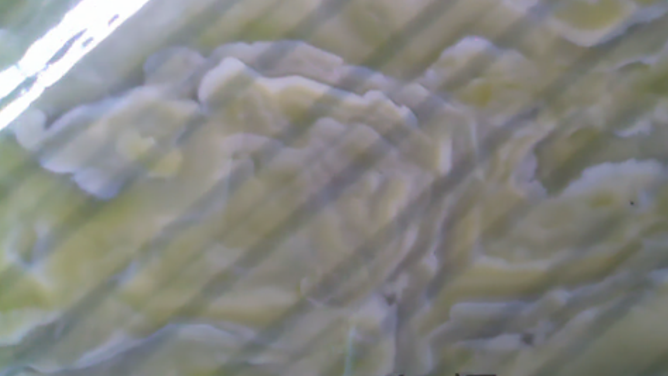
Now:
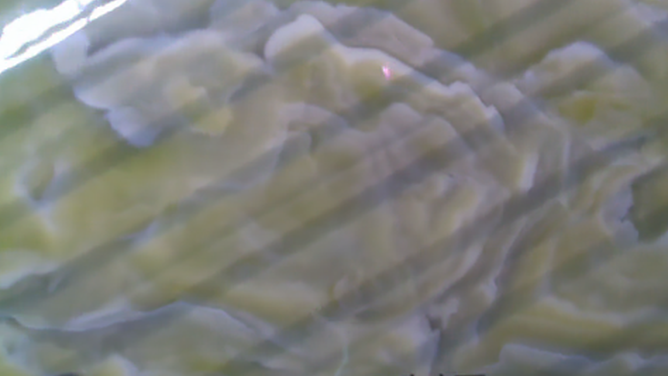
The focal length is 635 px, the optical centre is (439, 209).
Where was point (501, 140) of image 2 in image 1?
[416, 133]
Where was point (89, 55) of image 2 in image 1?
[47, 128]
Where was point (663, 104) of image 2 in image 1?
[547, 77]
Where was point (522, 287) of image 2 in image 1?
[458, 254]
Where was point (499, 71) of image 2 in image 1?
[404, 74]
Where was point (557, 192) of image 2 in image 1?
[473, 168]
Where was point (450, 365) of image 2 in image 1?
[410, 331]
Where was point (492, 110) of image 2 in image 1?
[405, 109]
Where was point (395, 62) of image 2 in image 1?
[313, 84]
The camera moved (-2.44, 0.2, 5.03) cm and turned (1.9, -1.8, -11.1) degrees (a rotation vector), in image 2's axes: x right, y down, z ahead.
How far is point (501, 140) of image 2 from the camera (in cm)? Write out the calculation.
Match in image 1: (416, 133)
Lens distortion: small
Corrected for the turn = (416, 133) rotated by (-1.9, 1.8, 11.1) degrees = (449, 153)
Parallax in x = 449 - 501 = -52 px
Pixels from centre = 449 - 439 = 10 px
Depth = (focal length * move right - pixels from centre * move ahead) / parallax = (635 * (-2.44) - 10 * 5.03) / (-52) = (-1549.4 - 50.3) / (-52) = -1599.7 / (-52) = 30.8 cm
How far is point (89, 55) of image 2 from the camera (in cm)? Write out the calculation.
Match in image 1: (47, 128)
Lens distortion: small
Corrected for the turn = (47, 128) rotated by (-1.9, 1.8, 11.1) degrees = (96, 80)
Parallax in y = 80 - 55 = 25 px
Pixels from centre = 80 - 209 = -129 px
Depth = (focal length * move down - pixels from centre * move ahead) / parallax = (635 * 0.2 - (-129) * 5.03) / 25 = (127 - (-648.87)) / 25 = 775.87 / 25 = 31.0 cm
